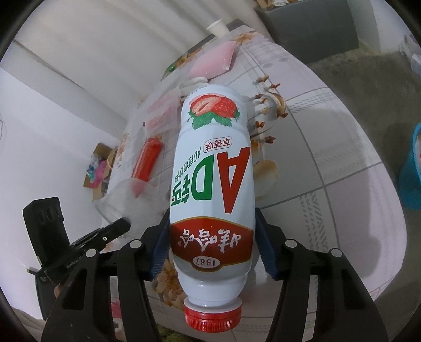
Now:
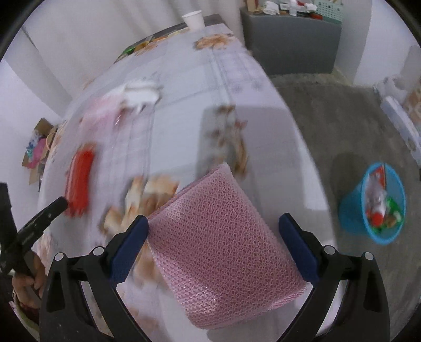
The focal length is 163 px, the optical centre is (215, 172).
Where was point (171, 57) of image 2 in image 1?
[211, 59]
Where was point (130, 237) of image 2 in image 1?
on the gripper
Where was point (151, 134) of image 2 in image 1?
hidden
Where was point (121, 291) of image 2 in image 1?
hidden
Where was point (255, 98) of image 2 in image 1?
[283, 67]
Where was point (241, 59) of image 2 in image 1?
[265, 45]
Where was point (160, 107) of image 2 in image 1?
hidden
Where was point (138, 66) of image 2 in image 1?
[184, 74]
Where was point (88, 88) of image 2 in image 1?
[142, 103]
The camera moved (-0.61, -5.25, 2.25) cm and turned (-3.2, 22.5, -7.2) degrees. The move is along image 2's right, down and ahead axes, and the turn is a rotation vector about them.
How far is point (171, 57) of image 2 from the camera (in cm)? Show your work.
Match in image 1: (211, 59)
Lens distortion: too large to triangulate
Estimated depth ≈ 22.2 cm
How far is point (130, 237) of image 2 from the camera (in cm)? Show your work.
Match in image 1: it moves with the camera, so can't triangulate
Estimated depth ≈ 7.7 cm
